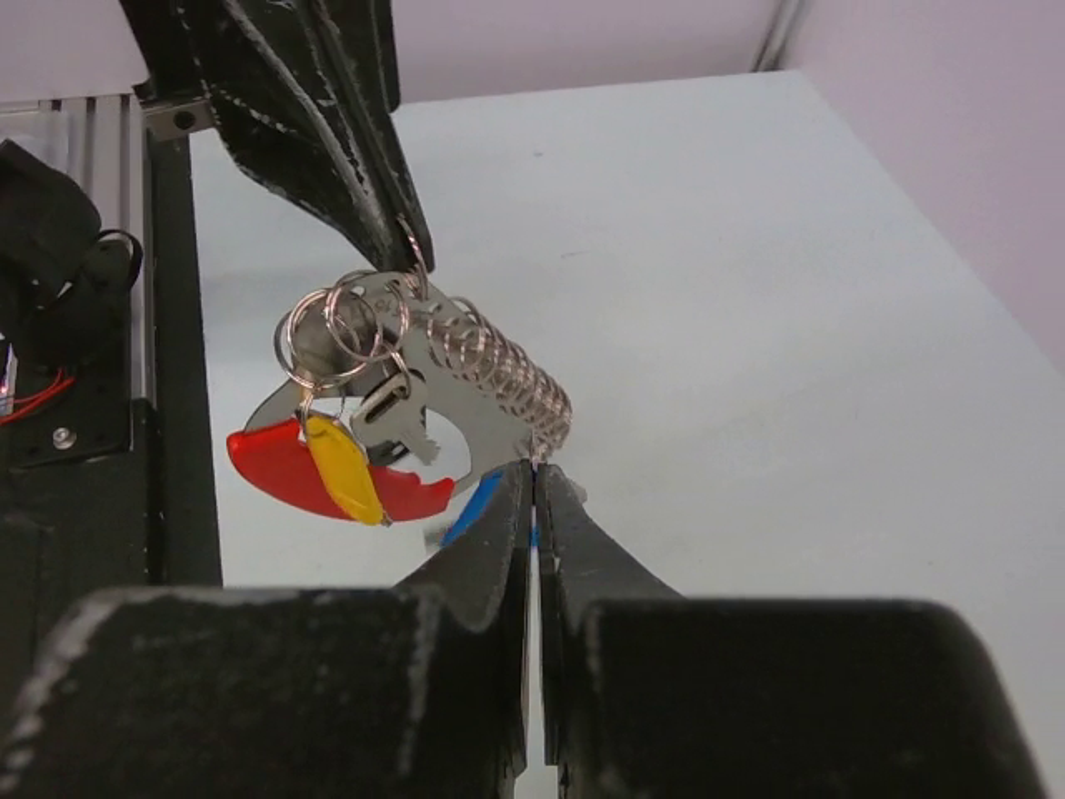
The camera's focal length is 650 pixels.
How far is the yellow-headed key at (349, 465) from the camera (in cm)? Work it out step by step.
Real span ~ 1.5 cm
Endpoints: (322, 477), (366, 459)
Apparent span = sqrt((366 - 322)**2 + (477 - 459)**2) = 48 px
Depth = focal length * real span / apparent span = 650 * 1.5 / 48 = 20.3 cm
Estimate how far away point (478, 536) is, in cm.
9.9
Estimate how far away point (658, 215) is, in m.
0.63
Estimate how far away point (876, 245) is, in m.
0.65
